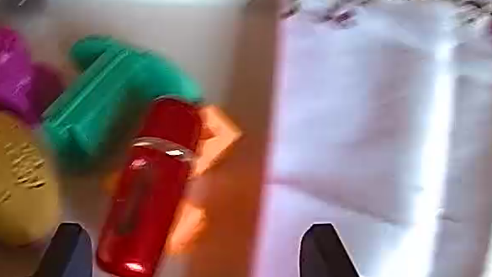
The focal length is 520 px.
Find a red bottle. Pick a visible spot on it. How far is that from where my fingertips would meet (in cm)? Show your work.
Where the fingertips would meet: at (199, 240), depth ~ 12.9 cm
Red bottle: at (152, 183), depth ~ 18.7 cm
Forward = object depth - fingertip depth = 18.7 - 12.9 = 5.8 cm
Right of the fingertips ~ -1.6 cm
Down from the fingertips ~ -0.5 cm
Total distance = sqrt(forward**2 + right**2 + down**2) = sqrt(5.8**2 + (-1.6)**2 + (-0.5)**2) = 6.0 cm
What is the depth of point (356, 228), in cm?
22.3
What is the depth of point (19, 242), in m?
0.20
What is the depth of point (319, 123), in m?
0.27
